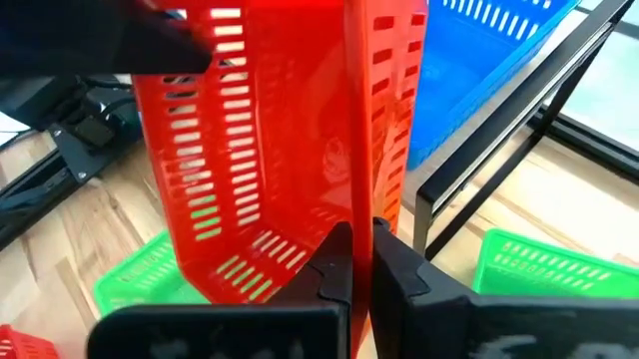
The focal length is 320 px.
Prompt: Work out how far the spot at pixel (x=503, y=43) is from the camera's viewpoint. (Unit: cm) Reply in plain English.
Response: The spot at pixel (x=503, y=43) sits about 24 centimeters away.

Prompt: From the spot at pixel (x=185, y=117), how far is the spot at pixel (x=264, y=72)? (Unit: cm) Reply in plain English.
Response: It comes to 4 centimeters.

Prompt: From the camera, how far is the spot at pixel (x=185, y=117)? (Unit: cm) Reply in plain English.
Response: That's 15 centimeters.

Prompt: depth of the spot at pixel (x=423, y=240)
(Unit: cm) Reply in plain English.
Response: Roughly 22 centimeters from the viewpoint.

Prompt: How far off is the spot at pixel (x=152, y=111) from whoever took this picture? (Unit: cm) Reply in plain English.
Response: About 14 centimeters from the camera.

